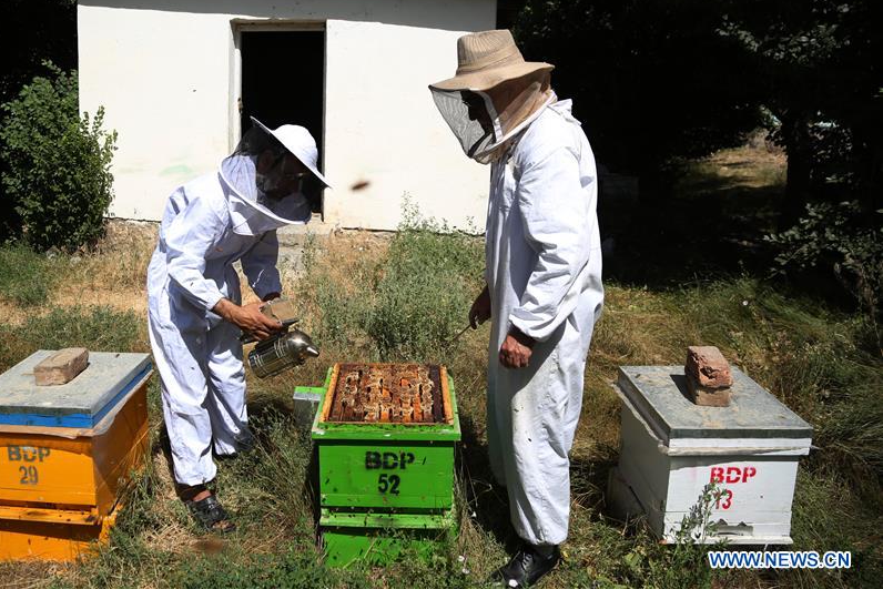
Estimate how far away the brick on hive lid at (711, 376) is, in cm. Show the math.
Opposite edges: (708, 345), (708, 406)
Real size ≈ 24.0 cm
Size in the image = 406 - 345 = 61 px
Focal length ≈ 730 px
Depth = focal length * real size / size in the image = 730 * 24.0 / 61 = 287.2 cm
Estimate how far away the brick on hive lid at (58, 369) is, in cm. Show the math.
Opposite edges: (35, 384), (87, 349)
Real size ≈ 25.3 cm
Size in the image = sqrt((87 - 35)^2 + (384 - 349)^2) = 63 px
Depth = focal length * real size / size in the image = 730 * 25.3 / 63 = 293.2 cm
